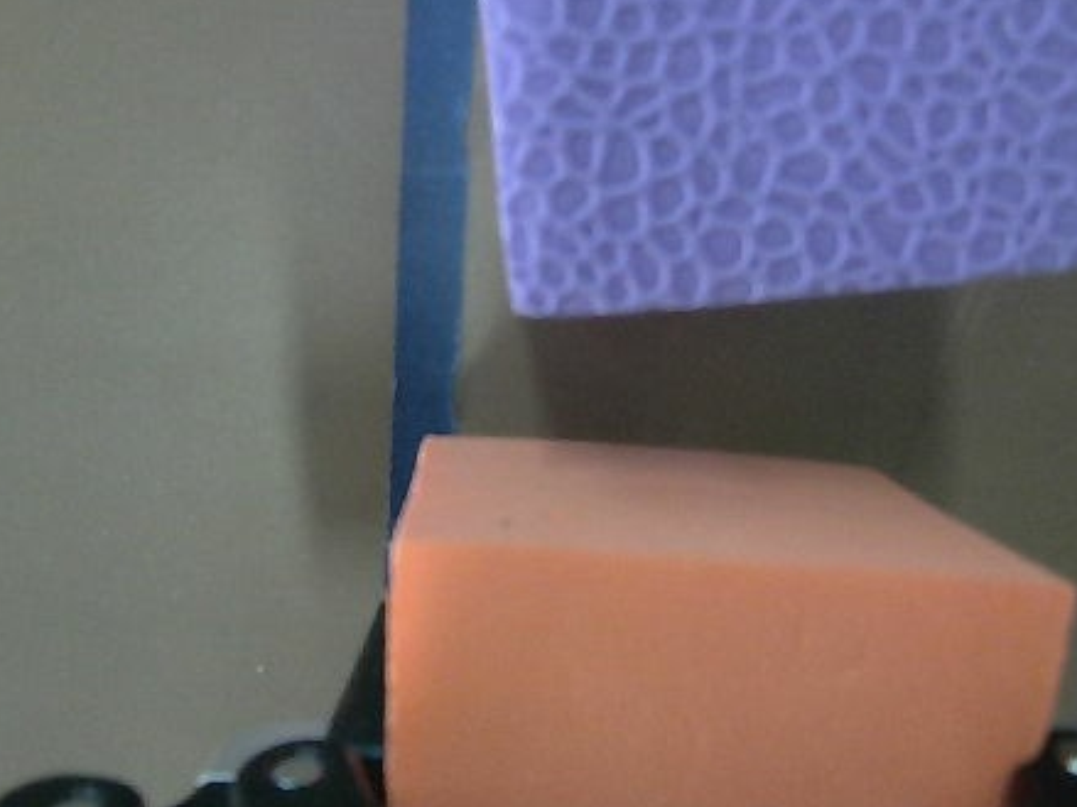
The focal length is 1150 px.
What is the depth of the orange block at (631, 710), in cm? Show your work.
True span ≈ 6.3 cm
Opposite edges: (389, 695), (1043, 736)
Span in the image = √((1043 − 389)² + (736 − 695)²) = 655 px
Distance from the camera = focal length × true span ÷ span in the image = 1150 × 6.3 ÷ 655 = 11.1 cm
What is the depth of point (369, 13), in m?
0.17
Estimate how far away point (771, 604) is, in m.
0.11
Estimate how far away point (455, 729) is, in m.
0.11
